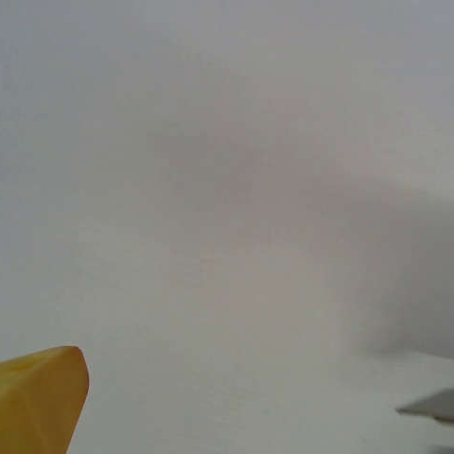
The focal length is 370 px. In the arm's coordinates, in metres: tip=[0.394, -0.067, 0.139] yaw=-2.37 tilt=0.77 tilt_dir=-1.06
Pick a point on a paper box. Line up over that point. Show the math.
Paper box: at (431, 408)
Going straight down, the gripper lands at: (226, 348)
Gap right in the image: about 0.124 m
Gap up in the image: about -0.035 m
Image right, in the arm's axes = (cos(yaw), sin(yaw)) = (cos(-2.37), sin(-2.37)) = (-0.717, -0.697)
Image up, in the arm's axes = (-sin(yaw), cos(yaw)) = (0.697, -0.717)
Move = gap right * image right + gap up * image up = 0.124 * (-0.717, -0.697) + (-0.035) * (0.697, -0.717) = (-0.113, -0.061) m
New position = tip + move = (0.394, -0.067) + (-0.113, -0.061) = (0.281, -0.128) m
Distance to move = sqrt((-0.113)^2 + (-0.061)^2) = 0.128 m
Lined up already (within 0.02 m)? 0.128 >= 0.02, so no
